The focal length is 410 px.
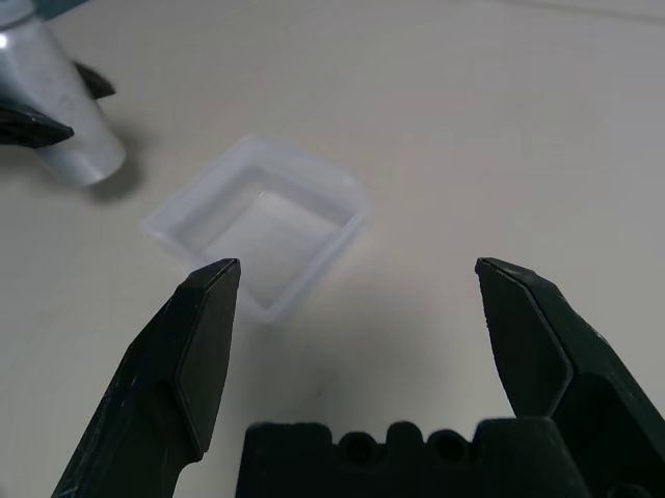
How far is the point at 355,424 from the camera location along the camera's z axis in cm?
18.2

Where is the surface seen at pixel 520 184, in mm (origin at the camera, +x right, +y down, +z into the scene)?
(116, -39, 244)

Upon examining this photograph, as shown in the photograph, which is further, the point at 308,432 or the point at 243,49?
the point at 243,49

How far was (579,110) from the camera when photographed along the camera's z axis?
27.4 cm

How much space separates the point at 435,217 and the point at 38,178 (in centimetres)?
32.2

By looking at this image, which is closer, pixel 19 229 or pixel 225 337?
pixel 225 337

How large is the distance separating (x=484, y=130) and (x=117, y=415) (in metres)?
0.278

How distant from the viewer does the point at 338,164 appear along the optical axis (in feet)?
0.952

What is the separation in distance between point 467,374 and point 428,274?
0.058 meters

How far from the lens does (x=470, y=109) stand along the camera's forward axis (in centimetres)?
29.6

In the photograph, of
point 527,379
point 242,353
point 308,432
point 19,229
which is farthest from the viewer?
point 19,229

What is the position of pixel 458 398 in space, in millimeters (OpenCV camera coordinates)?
(58, 66, 177)

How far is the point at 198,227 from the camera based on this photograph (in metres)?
0.259

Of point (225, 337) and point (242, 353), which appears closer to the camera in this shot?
point (225, 337)

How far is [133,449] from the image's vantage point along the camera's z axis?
0.219ft

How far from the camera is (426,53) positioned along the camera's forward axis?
356 mm

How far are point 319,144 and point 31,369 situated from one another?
22.8 centimetres

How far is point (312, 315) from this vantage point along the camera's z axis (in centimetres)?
22.2

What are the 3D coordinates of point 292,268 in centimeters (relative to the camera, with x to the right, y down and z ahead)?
(-2.0, 1.2, 24.4)

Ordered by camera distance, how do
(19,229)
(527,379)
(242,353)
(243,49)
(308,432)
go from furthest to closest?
(243,49) → (19,229) → (242,353) → (527,379) → (308,432)

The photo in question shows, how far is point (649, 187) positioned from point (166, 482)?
26.9 cm

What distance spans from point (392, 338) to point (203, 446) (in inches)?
5.18

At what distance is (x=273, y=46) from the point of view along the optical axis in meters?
0.422
